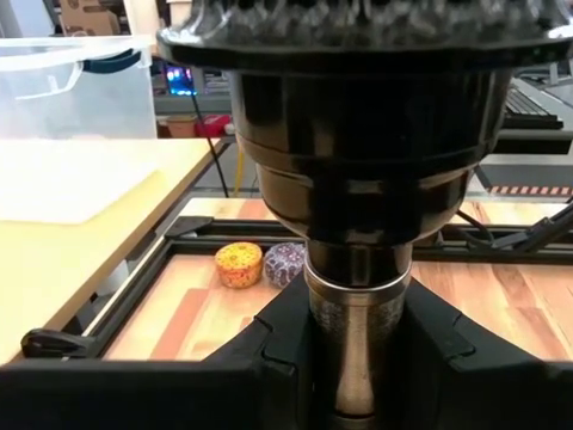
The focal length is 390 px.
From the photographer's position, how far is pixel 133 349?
35.7cm

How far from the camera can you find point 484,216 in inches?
18.20

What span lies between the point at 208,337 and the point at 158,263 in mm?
119

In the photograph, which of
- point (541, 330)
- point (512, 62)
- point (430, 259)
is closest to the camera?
point (512, 62)

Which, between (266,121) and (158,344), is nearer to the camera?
(266,121)

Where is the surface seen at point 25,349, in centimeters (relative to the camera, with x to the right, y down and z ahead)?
(-22.5, 11.7, 34.6)

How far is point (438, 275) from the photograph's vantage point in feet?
1.304

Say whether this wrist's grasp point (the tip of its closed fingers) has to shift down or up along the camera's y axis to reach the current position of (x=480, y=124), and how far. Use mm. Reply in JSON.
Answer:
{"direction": "up", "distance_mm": 33}

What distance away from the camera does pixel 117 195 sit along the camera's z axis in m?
0.552

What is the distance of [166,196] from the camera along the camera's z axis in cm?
53.9

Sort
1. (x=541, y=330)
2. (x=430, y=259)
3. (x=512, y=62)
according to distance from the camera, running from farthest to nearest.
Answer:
(x=430, y=259)
(x=541, y=330)
(x=512, y=62)

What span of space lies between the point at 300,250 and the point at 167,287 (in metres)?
0.146

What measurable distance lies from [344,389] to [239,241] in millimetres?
377

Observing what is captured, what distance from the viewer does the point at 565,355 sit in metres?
0.308

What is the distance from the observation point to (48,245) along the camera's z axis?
1.558 feet

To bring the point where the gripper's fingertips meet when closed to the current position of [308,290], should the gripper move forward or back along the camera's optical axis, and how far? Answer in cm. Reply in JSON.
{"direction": "back", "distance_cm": 2.3}

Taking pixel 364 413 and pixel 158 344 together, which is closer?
pixel 364 413

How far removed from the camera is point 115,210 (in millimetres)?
525

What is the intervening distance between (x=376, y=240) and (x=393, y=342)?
0.026 metres

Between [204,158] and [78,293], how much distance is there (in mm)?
294

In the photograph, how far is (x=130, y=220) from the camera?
1.641ft

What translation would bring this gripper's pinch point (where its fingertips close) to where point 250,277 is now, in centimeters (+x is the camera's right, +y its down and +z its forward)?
(-5.5, 4.5, 29.6)

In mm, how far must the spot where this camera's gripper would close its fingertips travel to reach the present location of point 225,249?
321

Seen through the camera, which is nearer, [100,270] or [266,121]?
[266,121]

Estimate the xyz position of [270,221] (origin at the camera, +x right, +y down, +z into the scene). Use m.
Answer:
(-0.019, 0.008, 0.472)

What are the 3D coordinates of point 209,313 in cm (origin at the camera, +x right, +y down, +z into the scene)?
(-7.5, 9.7, 38.4)

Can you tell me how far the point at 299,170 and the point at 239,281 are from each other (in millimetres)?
354
